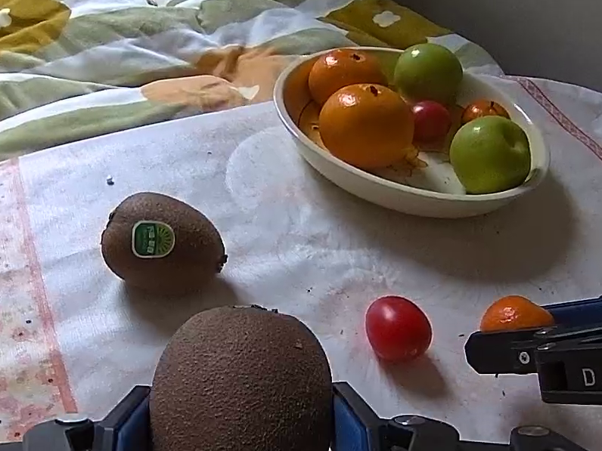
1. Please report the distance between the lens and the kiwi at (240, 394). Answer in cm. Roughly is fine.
13
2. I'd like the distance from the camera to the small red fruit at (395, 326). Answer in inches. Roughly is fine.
10
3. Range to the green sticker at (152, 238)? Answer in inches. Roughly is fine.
11
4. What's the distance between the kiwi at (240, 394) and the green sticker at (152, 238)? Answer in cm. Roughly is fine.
16
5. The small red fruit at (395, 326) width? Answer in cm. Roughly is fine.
3
